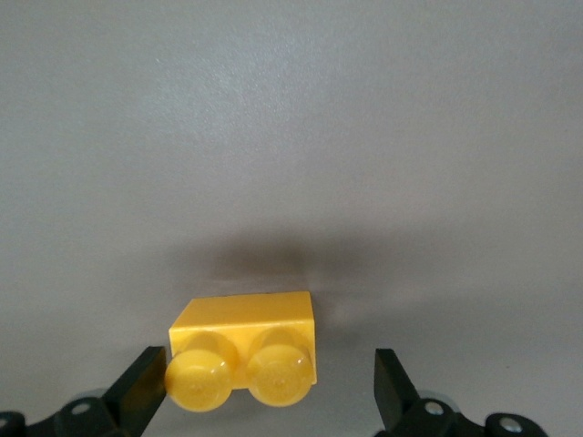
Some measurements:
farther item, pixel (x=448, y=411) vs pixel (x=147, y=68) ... Pixel (x=147, y=68).
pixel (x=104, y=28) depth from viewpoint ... 166 mm.
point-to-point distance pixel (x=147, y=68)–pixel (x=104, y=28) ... 26 mm.
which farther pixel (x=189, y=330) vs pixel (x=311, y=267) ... Pixel (x=311, y=267).
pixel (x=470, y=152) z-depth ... 178 mm.
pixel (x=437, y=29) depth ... 169 mm.
